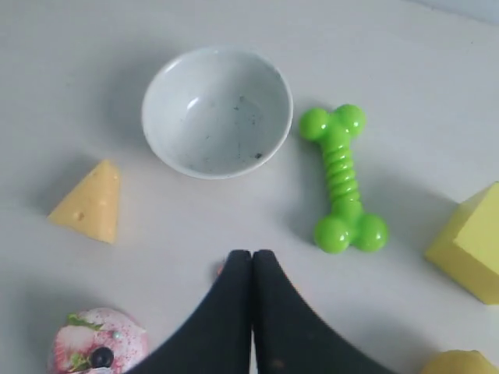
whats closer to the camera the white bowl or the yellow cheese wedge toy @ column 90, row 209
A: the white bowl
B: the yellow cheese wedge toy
B: the yellow cheese wedge toy

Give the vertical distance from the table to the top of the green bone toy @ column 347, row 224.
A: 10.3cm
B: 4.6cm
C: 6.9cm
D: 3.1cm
D: 3.1cm

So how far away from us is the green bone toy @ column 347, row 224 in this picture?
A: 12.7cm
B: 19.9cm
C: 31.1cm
C: 31.1cm

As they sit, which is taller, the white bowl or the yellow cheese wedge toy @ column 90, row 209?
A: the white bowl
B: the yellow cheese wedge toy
A: the white bowl

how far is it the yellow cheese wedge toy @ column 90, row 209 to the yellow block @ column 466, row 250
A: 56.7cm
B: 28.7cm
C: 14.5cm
B: 28.7cm

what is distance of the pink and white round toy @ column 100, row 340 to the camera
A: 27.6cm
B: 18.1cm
A: 27.6cm

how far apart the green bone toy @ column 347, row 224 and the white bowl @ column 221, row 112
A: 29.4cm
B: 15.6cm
B: 15.6cm

